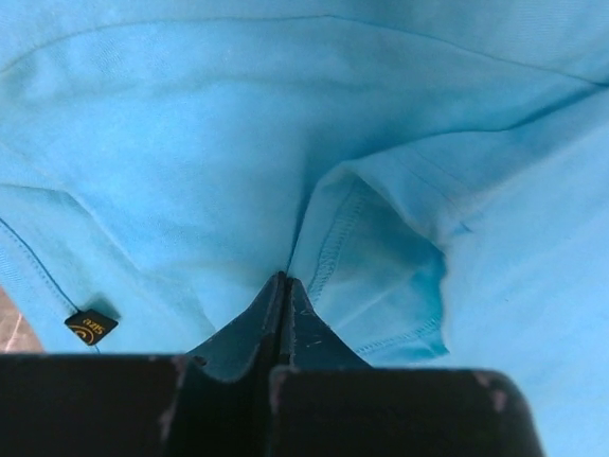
Distance of the spot at pixel <66, 391> from the lens? (Unit: millimetres) No need to be exact. Answer in JSON. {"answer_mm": 32}
I want the one farther from the camera, the spot at pixel <13, 437> or the spot at pixel <458, 144>. Answer in JSON. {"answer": "spot at pixel <458, 144>"}
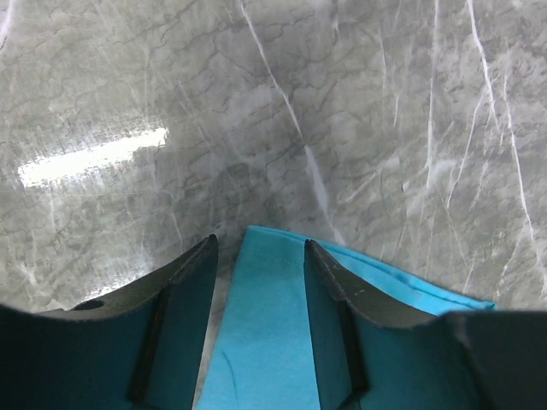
Distance of the spot at pixel <537, 209> from the lens? (Unit: millimetres) No need to be exact. Answer in JSON. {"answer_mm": 190}
I want the one farther from the camera, the spot at pixel <80, 24> or the spot at pixel <51, 279>. Answer in JSON. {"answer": "spot at pixel <51, 279>"}
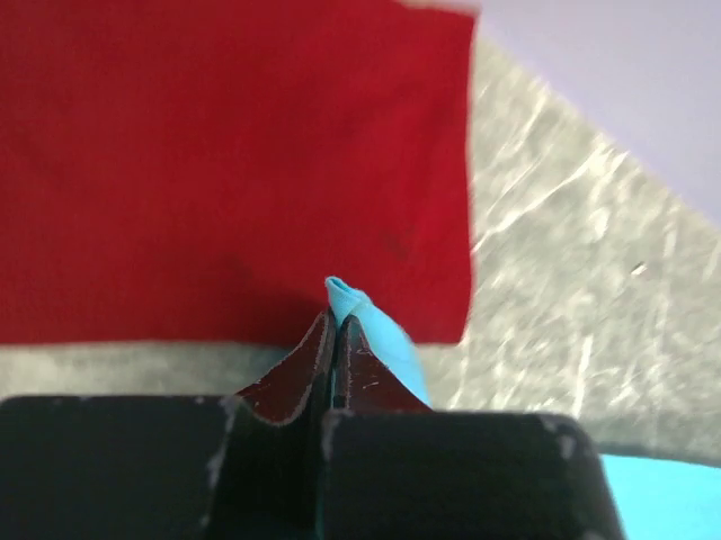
Distance of the spot at pixel <55, 329> from the lens? (Unit: millimetres) No need to be exact. Answer in JSON. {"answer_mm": 182}
I want the one farther from the camera, the spot at pixel <513, 41> or the spot at pixel <404, 99>. Answer in JSON. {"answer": "spot at pixel <513, 41>"}
